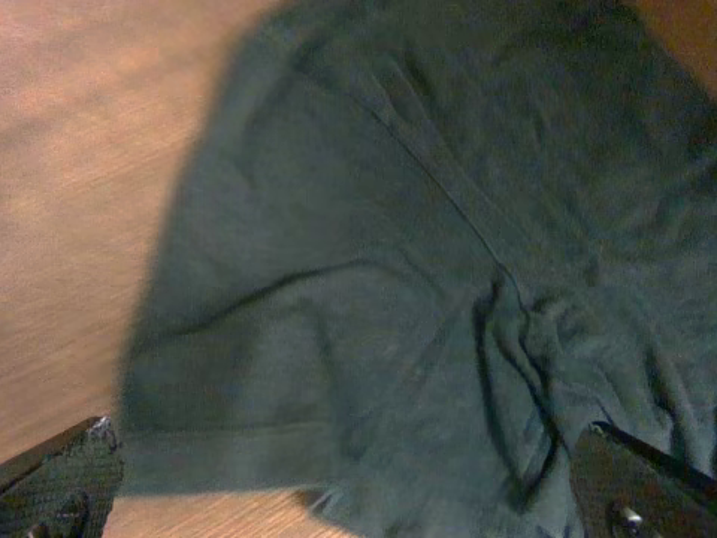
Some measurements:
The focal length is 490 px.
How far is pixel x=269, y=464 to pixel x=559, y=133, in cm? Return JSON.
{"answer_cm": 22.5}
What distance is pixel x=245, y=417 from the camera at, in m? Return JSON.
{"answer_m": 0.197}
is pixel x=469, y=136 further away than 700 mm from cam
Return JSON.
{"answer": false}
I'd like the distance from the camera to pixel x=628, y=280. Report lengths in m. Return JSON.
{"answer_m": 0.240}
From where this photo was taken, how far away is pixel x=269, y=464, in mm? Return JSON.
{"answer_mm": 191}
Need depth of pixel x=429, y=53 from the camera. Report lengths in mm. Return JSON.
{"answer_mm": 281}
